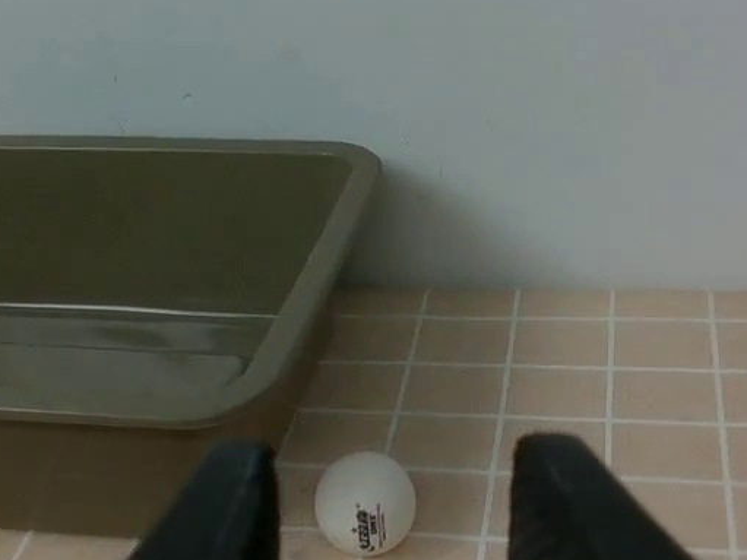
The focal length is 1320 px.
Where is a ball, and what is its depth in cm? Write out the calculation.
Pixel: (366, 490)
Edge pixels: (365, 452), (365, 556)
Size in the image = 556 - 452 = 104 px
Actual size ≈ 3.9 cm
Distance = focal length · actual size / size in the image = 1320 · 3.9 / 104 = 49.5 cm
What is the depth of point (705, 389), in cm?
60.2
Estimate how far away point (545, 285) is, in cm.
69.4
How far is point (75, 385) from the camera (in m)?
0.652
